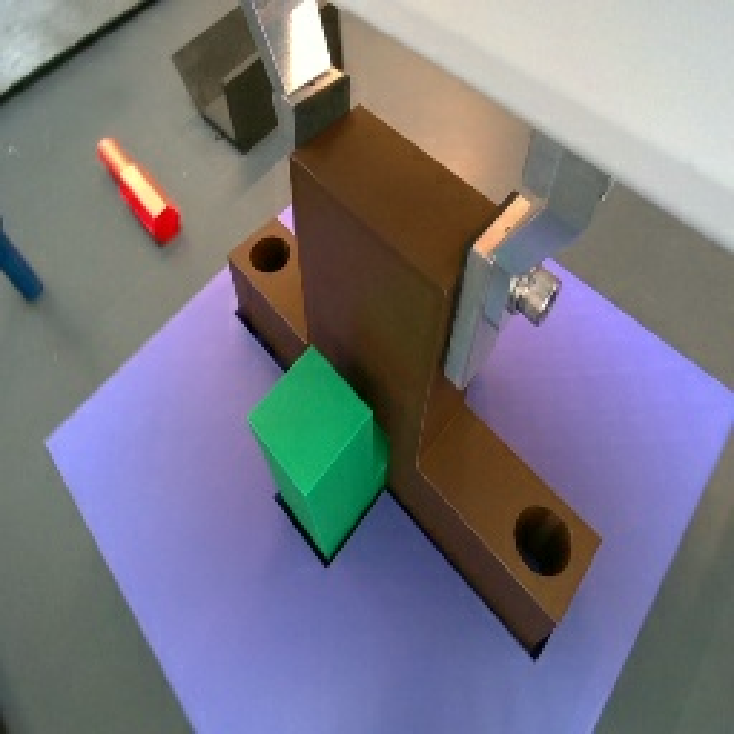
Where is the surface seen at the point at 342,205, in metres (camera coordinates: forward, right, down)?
(0.134, -0.005, -0.037)

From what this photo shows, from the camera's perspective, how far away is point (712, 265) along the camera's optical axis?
294 millimetres

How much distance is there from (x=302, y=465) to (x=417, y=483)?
0.060 m

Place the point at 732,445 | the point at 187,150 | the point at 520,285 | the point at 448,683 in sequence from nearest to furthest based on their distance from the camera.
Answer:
1. the point at 520,285
2. the point at 448,683
3. the point at 732,445
4. the point at 187,150

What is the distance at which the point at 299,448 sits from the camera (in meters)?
0.144

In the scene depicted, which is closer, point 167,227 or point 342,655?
point 342,655

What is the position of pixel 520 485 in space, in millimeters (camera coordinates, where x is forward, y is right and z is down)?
(175, 63, 34)

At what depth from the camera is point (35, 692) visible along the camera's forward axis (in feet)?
0.719

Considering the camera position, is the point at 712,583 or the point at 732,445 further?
the point at 732,445

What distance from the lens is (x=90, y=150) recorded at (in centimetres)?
39.1

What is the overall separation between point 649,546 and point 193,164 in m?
0.368

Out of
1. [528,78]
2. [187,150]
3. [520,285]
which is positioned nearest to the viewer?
[528,78]

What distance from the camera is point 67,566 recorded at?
243mm

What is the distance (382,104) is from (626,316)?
9.99 inches

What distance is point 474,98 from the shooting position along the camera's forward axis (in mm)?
382

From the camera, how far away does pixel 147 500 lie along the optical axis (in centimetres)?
19.7

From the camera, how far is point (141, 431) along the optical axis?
0.693 feet

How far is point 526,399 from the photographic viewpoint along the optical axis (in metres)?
0.205

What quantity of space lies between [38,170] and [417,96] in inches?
13.07

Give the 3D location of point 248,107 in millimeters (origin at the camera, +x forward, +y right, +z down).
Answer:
(356, -88, -157)

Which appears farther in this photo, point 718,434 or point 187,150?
point 187,150

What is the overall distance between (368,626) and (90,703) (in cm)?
14.9

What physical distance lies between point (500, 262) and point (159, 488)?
16.4 centimetres
